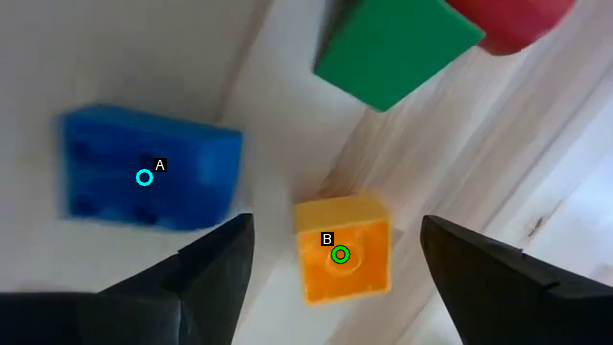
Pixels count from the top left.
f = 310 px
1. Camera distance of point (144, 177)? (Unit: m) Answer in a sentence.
That's 0.085 m.
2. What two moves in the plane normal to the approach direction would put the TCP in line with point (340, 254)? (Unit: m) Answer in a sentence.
Go 0.001 m to the left and 0.006 m down.
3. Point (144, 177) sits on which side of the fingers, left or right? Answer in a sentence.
Pretty sure it's left.
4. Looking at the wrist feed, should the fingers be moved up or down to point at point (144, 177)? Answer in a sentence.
It's up.
